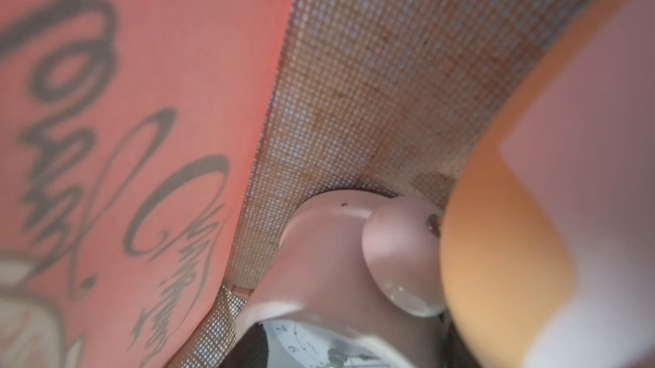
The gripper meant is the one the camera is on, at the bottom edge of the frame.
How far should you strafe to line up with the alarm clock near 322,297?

12 millimetres left

